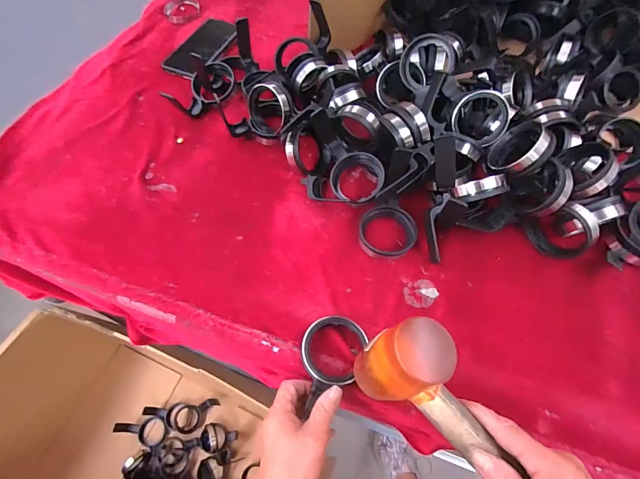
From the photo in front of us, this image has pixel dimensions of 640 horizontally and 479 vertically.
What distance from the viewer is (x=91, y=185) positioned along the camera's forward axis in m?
0.442

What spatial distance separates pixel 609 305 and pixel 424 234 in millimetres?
230

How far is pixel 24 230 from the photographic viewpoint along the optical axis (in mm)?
412

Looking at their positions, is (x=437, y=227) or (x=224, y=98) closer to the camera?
(x=437, y=227)

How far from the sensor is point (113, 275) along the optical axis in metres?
0.393

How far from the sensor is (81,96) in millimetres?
537

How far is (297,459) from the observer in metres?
0.291

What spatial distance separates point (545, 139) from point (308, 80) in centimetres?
33.3

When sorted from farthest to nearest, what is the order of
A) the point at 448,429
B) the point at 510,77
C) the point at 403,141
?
the point at 510,77 → the point at 403,141 → the point at 448,429

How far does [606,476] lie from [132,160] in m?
0.658

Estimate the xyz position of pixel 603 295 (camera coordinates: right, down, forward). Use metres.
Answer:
(0.344, 0.068, 0.424)

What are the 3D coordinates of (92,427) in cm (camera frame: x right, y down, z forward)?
(-65.1, 53.8, 94.0)

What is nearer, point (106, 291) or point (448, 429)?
point (448, 429)

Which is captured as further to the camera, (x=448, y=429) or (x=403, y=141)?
(x=403, y=141)

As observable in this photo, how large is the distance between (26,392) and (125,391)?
0.914 feet

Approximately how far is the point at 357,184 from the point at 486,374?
0.284 meters

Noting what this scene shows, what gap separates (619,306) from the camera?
1.368 ft

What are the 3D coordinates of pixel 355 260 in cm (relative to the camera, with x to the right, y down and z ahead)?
(4.3, 2.7, 42.4)

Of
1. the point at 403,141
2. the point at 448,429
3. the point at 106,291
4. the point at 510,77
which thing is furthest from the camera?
the point at 510,77

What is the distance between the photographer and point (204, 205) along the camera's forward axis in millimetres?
457

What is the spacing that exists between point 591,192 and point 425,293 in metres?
0.231

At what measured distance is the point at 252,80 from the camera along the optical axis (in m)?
0.552

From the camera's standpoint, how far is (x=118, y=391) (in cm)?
99.6
